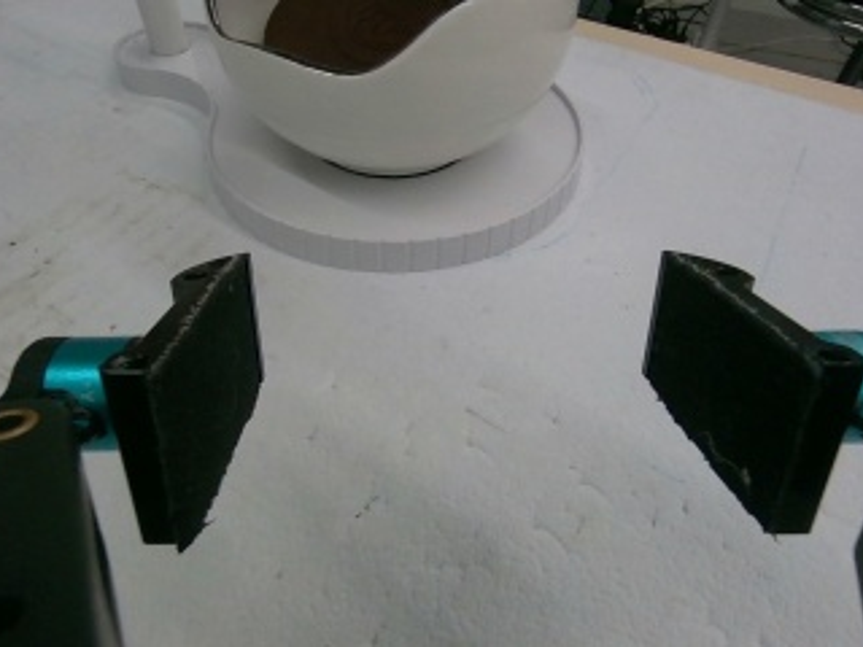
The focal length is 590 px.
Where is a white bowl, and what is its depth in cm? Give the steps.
Pixel: (392, 119)
Endpoints: (235, 87), (548, 87)
Apparent size = 548 − 235 = 313 px
Actual size ≈ 10.9 cm
Depth = focal length × actual size / apparent size = 590 × 10.9 / 313 = 20.5 cm
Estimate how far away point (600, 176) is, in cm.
25.6
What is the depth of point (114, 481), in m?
0.162
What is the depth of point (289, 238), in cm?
21.9
